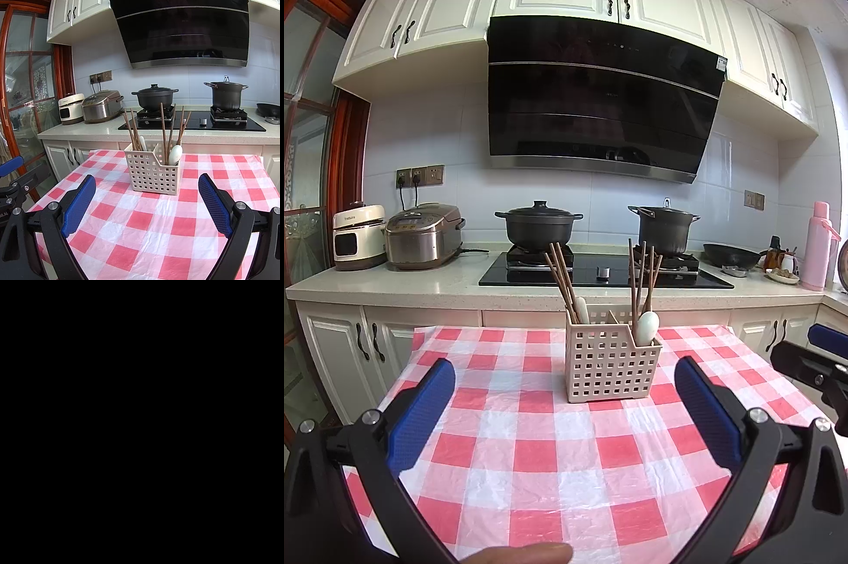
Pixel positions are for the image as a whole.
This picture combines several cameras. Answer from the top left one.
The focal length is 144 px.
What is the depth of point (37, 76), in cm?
99.3
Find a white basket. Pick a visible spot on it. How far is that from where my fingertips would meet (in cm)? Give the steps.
Where the fingertips would meet: pixel (148, 178), depth ≈ 12.9 cm
White basket: pixel (152, 172), depth ≈ 38.3 cm
Forward = object depth - fingertip depth = 38.3 - 12.9 = 25.4 cm
Right of the fingertips ≈ 1.3 cm
Down from the fingertips ≈ 5.5 cm
Distance = sqrt(forward^2 + right^2 + down^2) = sqrt(25.4^2 + 1.3^2 + 5.5^2) = 26.0 cm
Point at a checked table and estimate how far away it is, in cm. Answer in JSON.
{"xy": [146, 229], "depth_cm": 29.3}
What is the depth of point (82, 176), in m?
0.533
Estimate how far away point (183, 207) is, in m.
0.347
